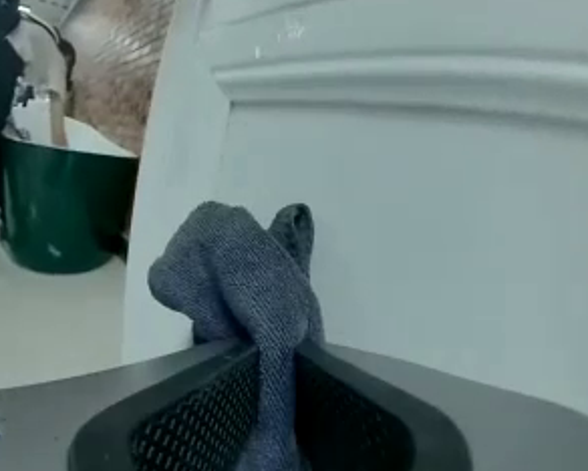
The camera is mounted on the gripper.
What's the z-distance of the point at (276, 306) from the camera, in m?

0.110 m, roughly.

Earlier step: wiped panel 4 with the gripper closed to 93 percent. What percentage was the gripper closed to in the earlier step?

93 percent

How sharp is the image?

Somewhat soft and blurry

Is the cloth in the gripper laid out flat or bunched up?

Bunched up

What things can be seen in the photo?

A blue-grey cloth held in black gripper jaws, a white panel, and a dark green container with some items behind it.

